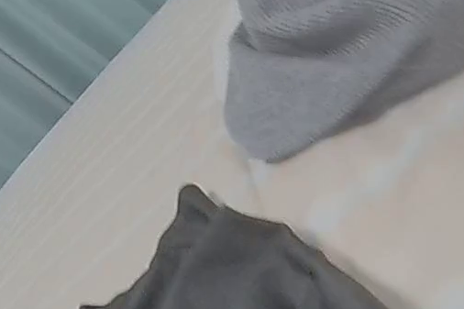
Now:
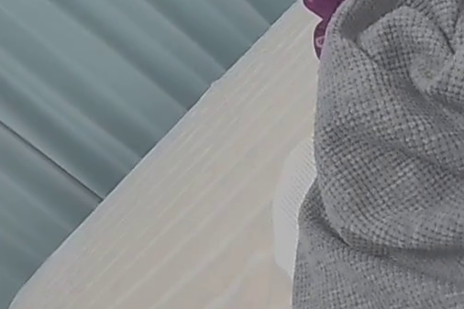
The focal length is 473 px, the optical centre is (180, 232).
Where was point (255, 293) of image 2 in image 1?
[200, 128]
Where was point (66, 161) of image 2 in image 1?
[42, 70]
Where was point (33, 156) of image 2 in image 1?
[6, 66]
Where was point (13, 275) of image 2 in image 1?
out of view
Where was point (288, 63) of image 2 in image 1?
out of view
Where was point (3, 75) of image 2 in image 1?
out of view
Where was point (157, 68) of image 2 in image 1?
out of view
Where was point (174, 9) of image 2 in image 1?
out of view
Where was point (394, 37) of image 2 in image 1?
out of view
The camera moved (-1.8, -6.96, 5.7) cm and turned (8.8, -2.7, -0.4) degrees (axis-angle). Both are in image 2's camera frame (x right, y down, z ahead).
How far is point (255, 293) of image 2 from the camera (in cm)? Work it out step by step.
Same point in image 1: (200, 128)
Lens distortion: small
Without the rotation = (200, 128) rotated by (-8.8, 2.7, 0.4) degrees = (222, 202)
Shift in y = 202 − 293 = -91 px
Pixels from centre = 202 − 232 = -30 px
Depth = (focal length × move down − pixels from centre × move ahead) / shift = (473 × (-6.96) − (-30) × 5.7) / (-91) = (-3292.08 − (-171)) / (-91) = -3121.08 / (-91) = 34.3 cm
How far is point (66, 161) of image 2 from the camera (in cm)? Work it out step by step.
Same point in image 1: (42, 70)
Lens distortion: too large to triangulate
Estimated depth ≈ 150.5 cm
